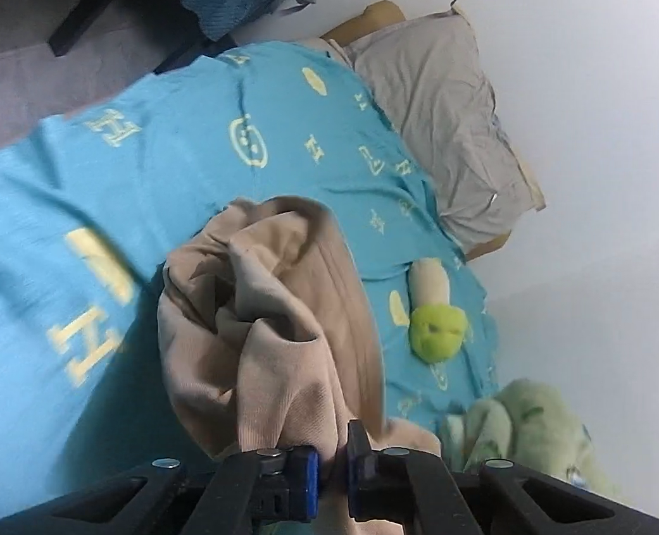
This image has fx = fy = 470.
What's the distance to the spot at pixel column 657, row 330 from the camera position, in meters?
1.111 m.
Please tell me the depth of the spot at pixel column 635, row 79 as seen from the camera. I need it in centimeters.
117.1 cm.
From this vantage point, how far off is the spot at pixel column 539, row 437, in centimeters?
61.7 cm.
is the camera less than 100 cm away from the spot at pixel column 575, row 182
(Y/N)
N.
